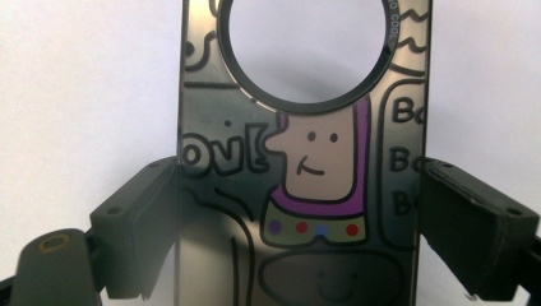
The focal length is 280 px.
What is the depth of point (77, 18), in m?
0.173
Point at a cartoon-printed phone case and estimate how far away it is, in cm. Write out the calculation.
Location: (306, 191)
Edge pixels: (178, 150), (422, 155)
Apparent size = sqrt((422 - 178)^2 + (155 - 150)^2) = 244 px
Actual size: about 6.7 cm
Distance = focal length * actual size / apparent size = 280 * 6.7 / 244 = 7.7 cm
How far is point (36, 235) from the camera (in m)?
0.144
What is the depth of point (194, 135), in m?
0.075
